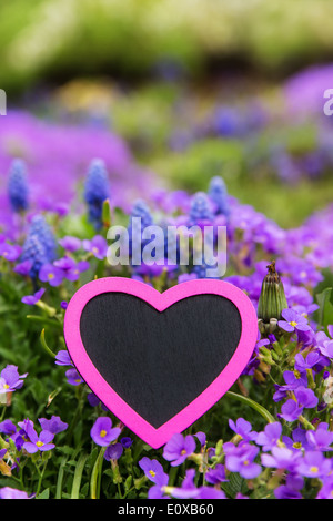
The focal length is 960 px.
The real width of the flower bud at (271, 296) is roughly 1.2 cm.
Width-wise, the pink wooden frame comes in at 8.0 cm.
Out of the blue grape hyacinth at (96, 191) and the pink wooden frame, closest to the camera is the pink wooden frame.
